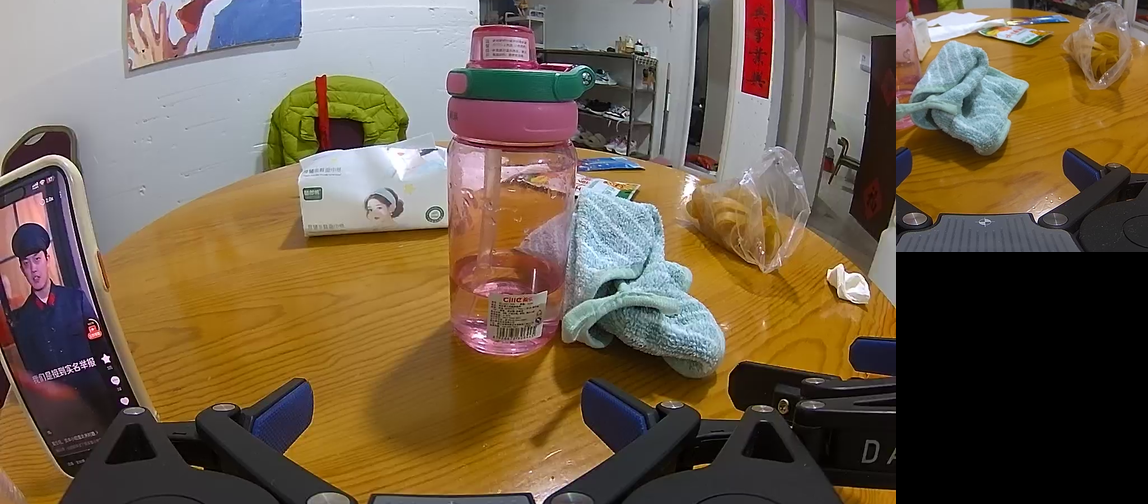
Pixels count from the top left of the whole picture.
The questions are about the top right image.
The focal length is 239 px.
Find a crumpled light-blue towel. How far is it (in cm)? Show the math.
Position in the image: (969, 99)
Edge pixels: (943, 131), (971, 46)
Size in pixels = √((971 - 943)² + (131 - 46)²) = 89 px
Physical size ≈ 9.8 cm
Distance = focal length · physical size / size in pixels = 239 · 9.8 / 89 = 26.3 cm
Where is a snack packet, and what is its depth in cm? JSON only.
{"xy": [1015, 33], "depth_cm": 53.2}
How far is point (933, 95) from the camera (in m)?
0.236
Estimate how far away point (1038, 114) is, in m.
0.287
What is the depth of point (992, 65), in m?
0.409
